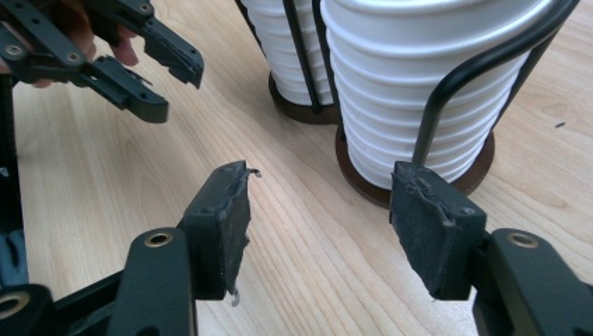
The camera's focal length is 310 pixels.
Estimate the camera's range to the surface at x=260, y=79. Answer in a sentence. From where the picture was taken, the surface at x=260, y=79 is about 30.6 centimetres away.
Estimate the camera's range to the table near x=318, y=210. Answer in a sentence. From where the picture was taken, the table near x=318, y=210 is about 22.1 centimetres away.
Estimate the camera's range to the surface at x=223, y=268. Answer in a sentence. From where the picture was taken, the surface at x=223, y=268 is about 7.3 centimetres away.
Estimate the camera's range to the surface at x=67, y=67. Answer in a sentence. From where the picture was taken, the surface at x=67, y=67 is about 14.9 centimetres away.
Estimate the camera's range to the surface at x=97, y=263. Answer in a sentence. From where the picture was taken, the surface at x=97, y=263 is about 25.0 centimetres away.
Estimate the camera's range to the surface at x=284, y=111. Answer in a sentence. From where the picture was taken, the surface at x=284, y=111 is about 26.6 centimetres away.
